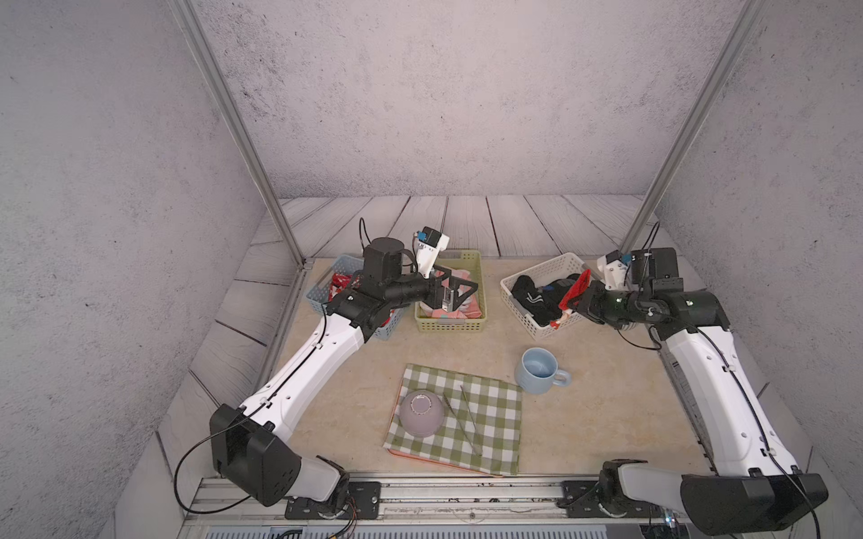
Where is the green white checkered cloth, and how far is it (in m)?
(480, 429), 0.843 m
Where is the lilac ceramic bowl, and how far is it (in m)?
(421, 412), 0.807 m
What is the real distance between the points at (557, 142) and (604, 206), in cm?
30.2
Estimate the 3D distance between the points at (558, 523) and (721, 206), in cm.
82.7
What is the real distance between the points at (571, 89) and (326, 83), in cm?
61.1
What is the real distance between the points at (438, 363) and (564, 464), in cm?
39.8
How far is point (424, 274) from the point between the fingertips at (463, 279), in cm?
10.9
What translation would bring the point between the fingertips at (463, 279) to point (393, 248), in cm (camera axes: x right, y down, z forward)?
-12.6, -4.9, -14.8
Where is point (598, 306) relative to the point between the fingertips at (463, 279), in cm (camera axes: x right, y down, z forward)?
24.9, 5.2, -7.7
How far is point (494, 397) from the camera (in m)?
0.90
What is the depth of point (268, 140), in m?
0.94
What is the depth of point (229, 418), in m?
0.41
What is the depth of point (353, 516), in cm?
72.3
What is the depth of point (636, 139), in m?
0.94
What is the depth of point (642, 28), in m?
0.76
